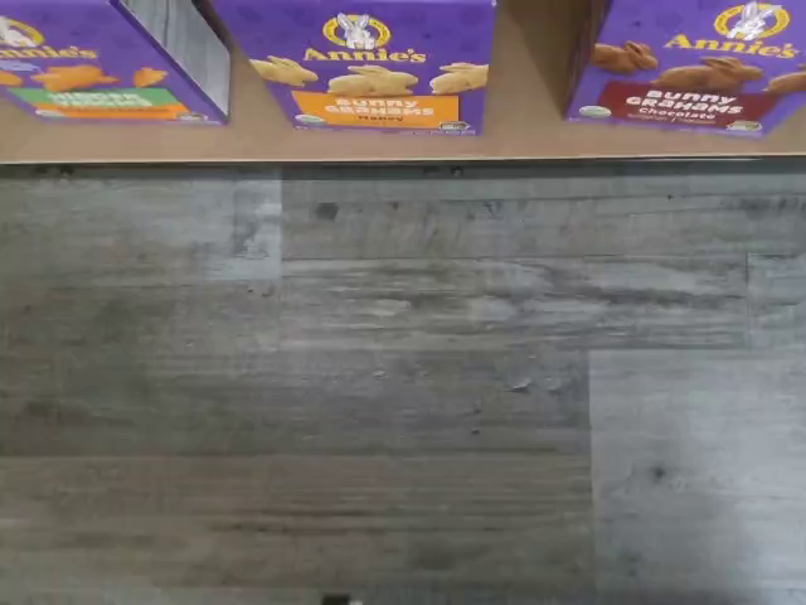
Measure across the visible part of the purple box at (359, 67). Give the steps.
Physical size ≈ 13.4 cm
Edges: (255, 67), (488, 67)
Size in the image = 488 - 255 = 233 px
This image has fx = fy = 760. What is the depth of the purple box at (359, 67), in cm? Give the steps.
Depth = focal length * physical size / size in the image = 760 * 13.4 / 233 = 43.7 cm
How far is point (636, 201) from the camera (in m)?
0.610
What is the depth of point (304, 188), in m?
0.624
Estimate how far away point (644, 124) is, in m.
0.531
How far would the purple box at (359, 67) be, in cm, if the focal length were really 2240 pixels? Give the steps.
Depth = focal length * physical size / size in the image = 2240 * 13.4 / 233 = 128.8 cm
